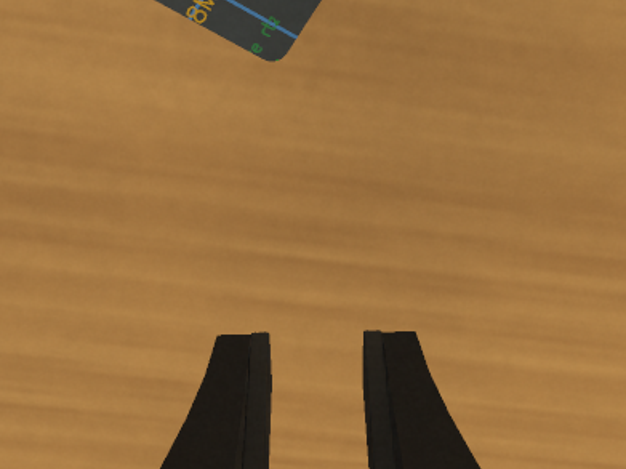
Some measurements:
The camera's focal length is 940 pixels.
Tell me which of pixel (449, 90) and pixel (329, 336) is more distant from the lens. I'd go with pixel (329, 336).
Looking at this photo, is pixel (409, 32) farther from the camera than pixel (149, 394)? no
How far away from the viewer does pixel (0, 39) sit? It's 176 millimeters away.
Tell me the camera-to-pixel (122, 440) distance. Maybe 239 millimeters.
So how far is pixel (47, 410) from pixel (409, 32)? It's about 129 millimeters.
